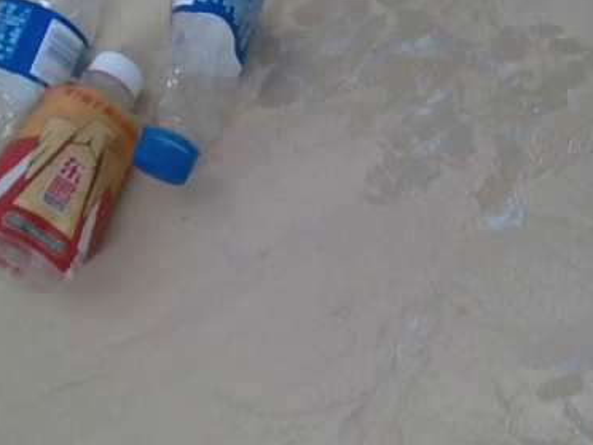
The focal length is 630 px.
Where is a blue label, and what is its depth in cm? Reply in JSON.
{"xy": [27, 39], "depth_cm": 33.6}
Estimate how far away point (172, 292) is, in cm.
32.2
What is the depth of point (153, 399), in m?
0.307
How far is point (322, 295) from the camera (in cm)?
29.9
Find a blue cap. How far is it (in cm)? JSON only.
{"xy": [166, 155], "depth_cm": 30.5}
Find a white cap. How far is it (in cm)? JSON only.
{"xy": [109, 63], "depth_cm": 34.3}
